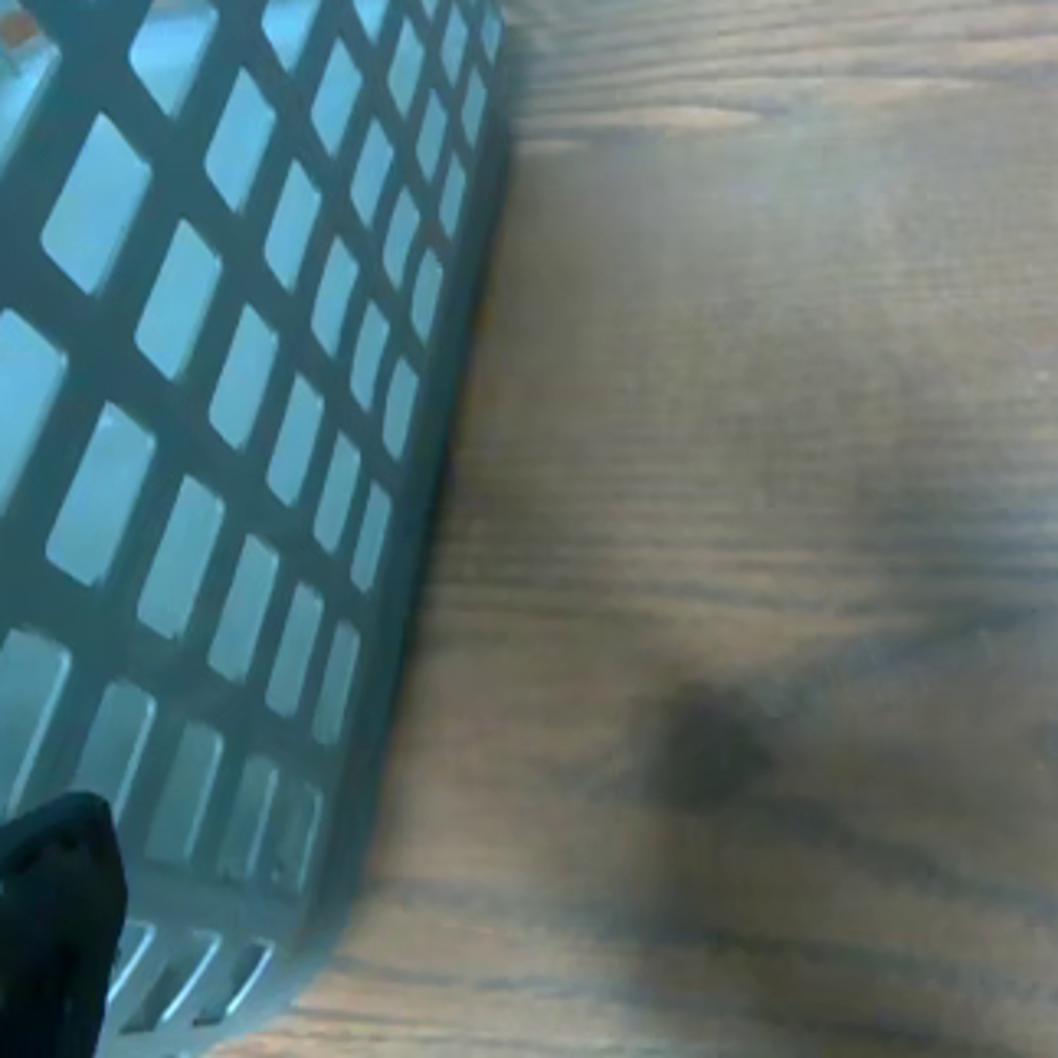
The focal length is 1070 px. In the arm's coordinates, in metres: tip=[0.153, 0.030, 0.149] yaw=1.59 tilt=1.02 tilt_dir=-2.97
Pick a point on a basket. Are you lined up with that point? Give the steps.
Basket: at (34, 162)
Going straight down, the gripper lands at: (791, 998)
Gap right in the image ≈ -0.072 m
Gap up in the image ≈ 0.084 m
Image right, in the arm's axes = (cos(yaw), sin(yaw)) = (cos(1.59), sin(1.59)) = (-0.019, 1.000)
Image up, in the arm's axes = (-sin(yaw), cos(yaw)) = (-1.000, -0.019)
Move = gap right × image right + gap up × image up = -0.072 × (-0.019, 1.000) + 0.084 × (-1.000, -0.019) = (-0.083, -0.074) m
Target = tip + move = (0.153, 0.030) + (-0.083, -0.074) = (0.070, -0.044) m
Distance to move = √((-0.083)² + (-0.074)²) = 0.111 m
Lined up (within 0.02 m)? 0.111 ≥ 0.02, so no
